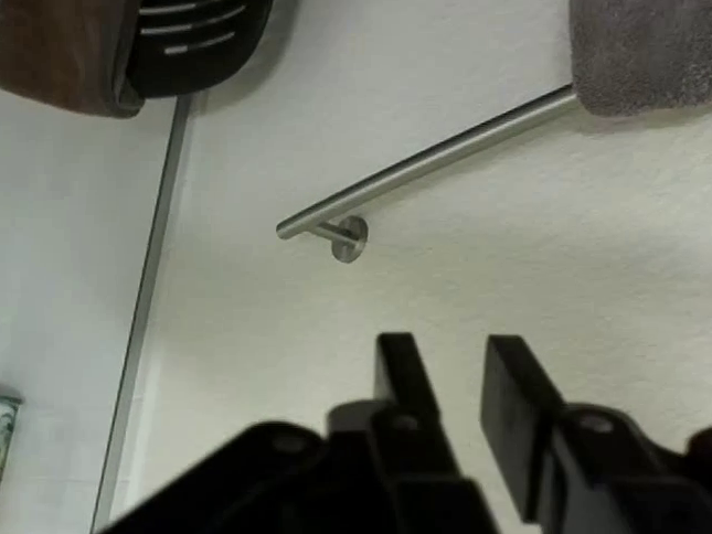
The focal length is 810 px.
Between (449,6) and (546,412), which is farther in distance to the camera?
(449,6)

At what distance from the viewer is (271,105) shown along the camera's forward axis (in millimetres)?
1092

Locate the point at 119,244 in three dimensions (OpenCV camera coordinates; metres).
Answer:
(-0.398, -0.038, 1.342)

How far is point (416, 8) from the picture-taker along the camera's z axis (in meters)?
0.88

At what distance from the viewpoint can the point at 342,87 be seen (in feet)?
3.13

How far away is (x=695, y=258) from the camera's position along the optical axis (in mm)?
519

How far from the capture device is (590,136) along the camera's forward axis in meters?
0.62

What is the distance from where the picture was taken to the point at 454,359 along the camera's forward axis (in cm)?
66.3

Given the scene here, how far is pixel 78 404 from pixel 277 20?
68.8 centimetres

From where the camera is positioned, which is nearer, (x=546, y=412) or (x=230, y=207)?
(x=546, y=412)

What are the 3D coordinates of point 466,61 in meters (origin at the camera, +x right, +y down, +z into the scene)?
(0.103, -0.194, 0.779)

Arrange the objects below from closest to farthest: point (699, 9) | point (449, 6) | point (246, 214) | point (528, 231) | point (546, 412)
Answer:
point (546, 412)
point (699, 9)
point (528, 231)
point (449, 6)
point (246, 214)

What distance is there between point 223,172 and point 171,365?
285 millimetres

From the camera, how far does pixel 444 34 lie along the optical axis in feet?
2.70

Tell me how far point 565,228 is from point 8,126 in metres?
1.13

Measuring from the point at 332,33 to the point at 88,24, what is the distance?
31.4 cm

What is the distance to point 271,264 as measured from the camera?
0.96m

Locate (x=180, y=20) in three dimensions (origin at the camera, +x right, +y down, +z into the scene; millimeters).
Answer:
(-225, -315, 1036)

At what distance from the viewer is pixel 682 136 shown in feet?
1.82

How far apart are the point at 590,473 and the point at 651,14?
434 mm

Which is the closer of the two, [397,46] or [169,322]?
[397,46]

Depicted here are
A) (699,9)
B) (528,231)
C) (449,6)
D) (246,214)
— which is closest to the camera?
(699,9)
